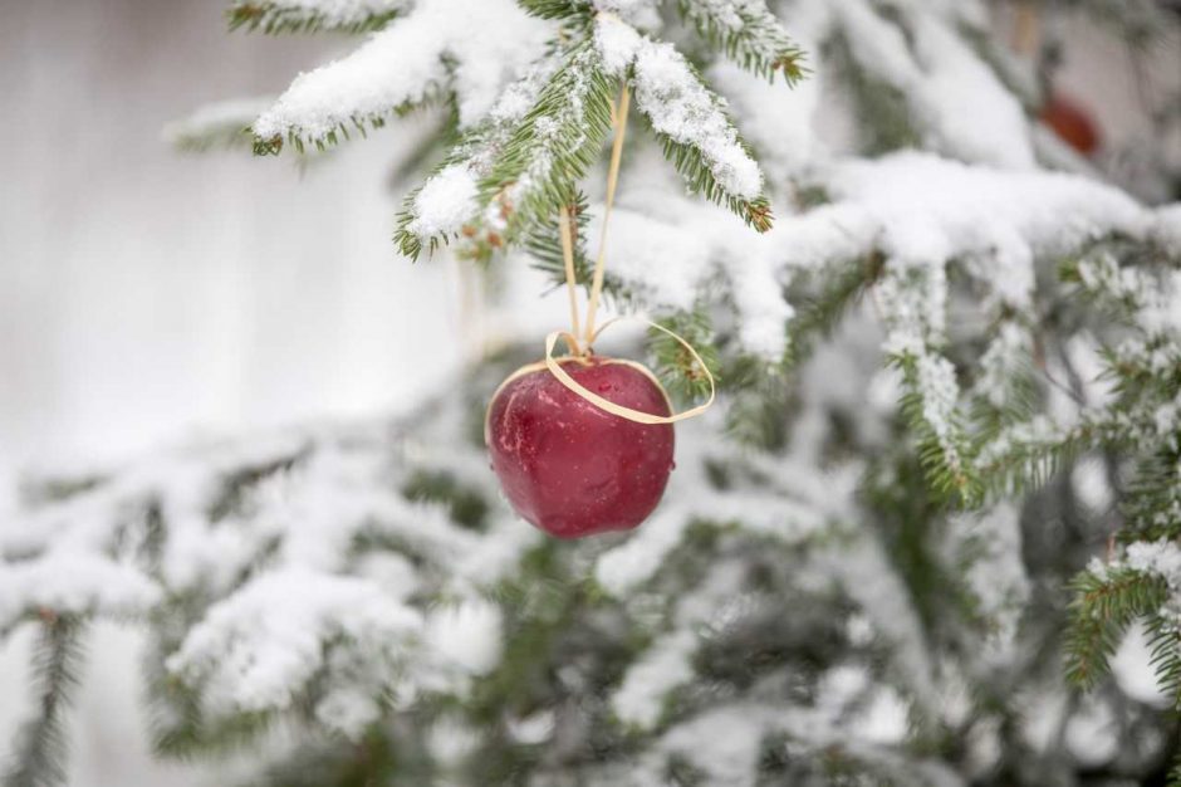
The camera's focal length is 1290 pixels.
the red apple near (x=579, y=446) depth (centimetres): 48.6
the hanging ornament string near (x=596, y=296) depth value (centimetres): 50.9
point (x=307, y=468) range from camera (centimetres): 74.2
